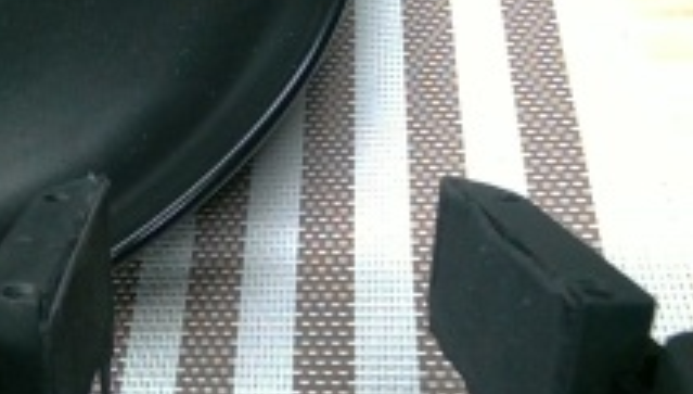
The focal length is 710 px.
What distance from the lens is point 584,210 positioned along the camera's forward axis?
5.73 inches

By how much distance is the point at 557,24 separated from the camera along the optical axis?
17.0 centimetres

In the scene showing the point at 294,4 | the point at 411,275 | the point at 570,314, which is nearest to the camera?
the point at 570,314

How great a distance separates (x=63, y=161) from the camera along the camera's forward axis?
161mm

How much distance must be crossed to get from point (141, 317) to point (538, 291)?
3.53 inches

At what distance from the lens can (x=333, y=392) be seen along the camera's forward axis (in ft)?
0.43

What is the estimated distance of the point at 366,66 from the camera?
17.0 cm

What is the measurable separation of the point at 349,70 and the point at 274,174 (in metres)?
0.03

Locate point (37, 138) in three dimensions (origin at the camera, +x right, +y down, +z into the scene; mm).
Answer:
(-77, -15, 166)

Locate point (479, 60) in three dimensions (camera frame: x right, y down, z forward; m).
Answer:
(0.029, -0.031, 0.167)

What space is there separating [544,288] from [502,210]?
1.5cm

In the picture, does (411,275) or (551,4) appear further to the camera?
(551,4)

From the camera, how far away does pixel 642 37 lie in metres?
0.17

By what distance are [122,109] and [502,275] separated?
0.11m

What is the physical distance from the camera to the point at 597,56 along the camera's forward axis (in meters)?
0.16

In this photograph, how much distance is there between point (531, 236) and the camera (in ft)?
0.27

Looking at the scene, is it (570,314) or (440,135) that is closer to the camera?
(570,314)

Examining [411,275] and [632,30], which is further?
[632,30]

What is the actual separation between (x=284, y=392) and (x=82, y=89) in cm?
9.4

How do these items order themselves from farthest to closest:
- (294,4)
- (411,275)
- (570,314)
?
(294,4), (411,275), (570,314)

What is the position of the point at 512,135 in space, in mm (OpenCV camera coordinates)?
(33, -13, 156)

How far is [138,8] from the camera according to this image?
185mm

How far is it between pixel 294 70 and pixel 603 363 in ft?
0.27
